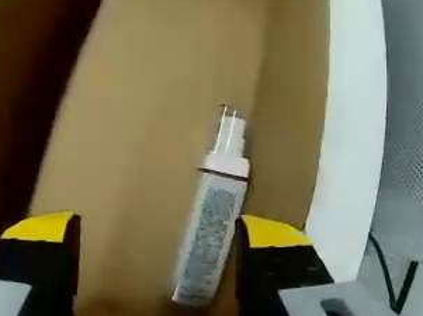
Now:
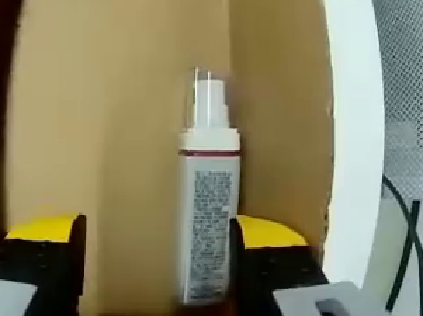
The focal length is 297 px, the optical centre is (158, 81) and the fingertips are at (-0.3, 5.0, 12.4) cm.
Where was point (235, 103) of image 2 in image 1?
[250, 139]
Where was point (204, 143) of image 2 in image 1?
[220, 166]
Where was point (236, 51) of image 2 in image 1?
[259, 99]
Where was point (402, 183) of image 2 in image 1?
[390, 242]
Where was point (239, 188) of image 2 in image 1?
[241, 208]
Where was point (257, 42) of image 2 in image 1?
[278, 93]
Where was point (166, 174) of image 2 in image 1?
[184, 186]
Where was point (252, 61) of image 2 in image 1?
[269, 109]
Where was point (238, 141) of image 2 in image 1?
[247, 169]
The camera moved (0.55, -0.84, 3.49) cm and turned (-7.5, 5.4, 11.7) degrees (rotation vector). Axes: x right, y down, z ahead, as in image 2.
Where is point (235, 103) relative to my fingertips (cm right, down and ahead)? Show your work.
Match in image 1: (250, 139)
Lens distortion: too large to triangulate
Estimated depth ≈ 15.6 cm
Right of the camera = (x - centre x) × depth / focal length = (235 - 158) × 15.6 / 297 = 4.0 cm
Down from the camera = (y - centre y) × depth / focal length = (103 - 81) × 15.6 / 297 = 1.2 cm
Offset = (right, down, depth) - fingertips = (4.0, 1.2, 15.6) - (-0.3, 5.0, 12.4) = (4.3, -3.8, 3.2) cm
Between the fingers? no
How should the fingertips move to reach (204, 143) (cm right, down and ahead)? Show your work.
Match in image 1: (220, 166)
Lens distortion: small
Corrected for the turn = (220, 166) rotated by (7.5, -5.4, -11.7) degrees = (202, 114)
Disparity in y = 114 - 143 = -29 px
Pixels from centre = 114 - 81 = 33 px
Depth = (focal length × move down - pixels from centre × move ahead) / disparity = (297 × (-0.84) - 33 × 3.49) / (-29) = (-249.48 - 115.17) / (-29) = -364.65 / (-29) = 12.6 cm
Right of the camera = (x - centre x) × depth / focal length = (204 - 158) × 12.6 / 297 = 2.0 cm
Down from the camera = (y - centre y) × depth / focal length = (143 - 81) × 12.6 / 297 = 2.6 cm
Offset = (right, down, depth) - fingertips = (2.0, 2.6, 12.6) - (-0.3, 5.0, 12.4) = (2.3, -2.4, 0.2) cm
Between the fingers? no
